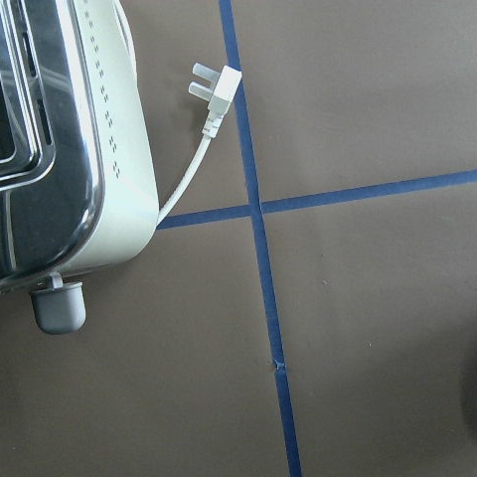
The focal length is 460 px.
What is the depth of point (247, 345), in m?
0.388
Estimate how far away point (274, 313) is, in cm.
38.6
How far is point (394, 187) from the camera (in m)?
0.380
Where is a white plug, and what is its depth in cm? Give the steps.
Pixel: (221, 91)
Endpoints: (188, 89), (229, 106)
Apparent span = √((229 - 188)² + (106 - 89)²) = 44 px
Actual span ≈ 3.5 cm
Distance = focal length · actual span / apparent span = 460 · 3.5 / 44 = 36.6 cm
